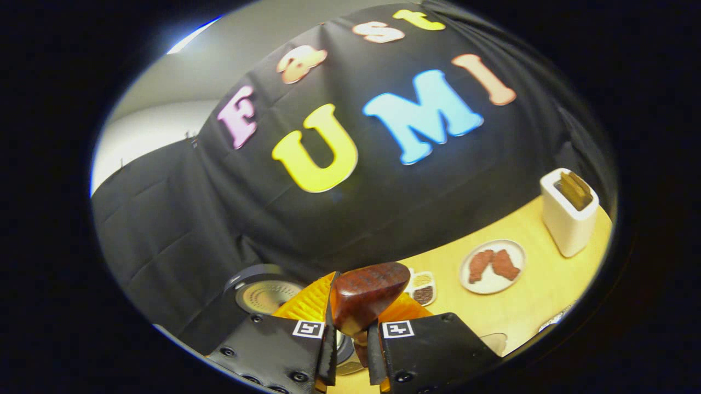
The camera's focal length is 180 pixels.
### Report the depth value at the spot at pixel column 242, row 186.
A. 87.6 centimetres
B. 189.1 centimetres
A

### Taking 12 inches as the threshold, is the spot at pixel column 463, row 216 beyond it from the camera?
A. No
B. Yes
B

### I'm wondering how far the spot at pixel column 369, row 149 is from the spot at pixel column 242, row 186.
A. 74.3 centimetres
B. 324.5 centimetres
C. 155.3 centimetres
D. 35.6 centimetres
A

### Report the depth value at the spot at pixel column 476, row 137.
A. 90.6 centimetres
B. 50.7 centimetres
B

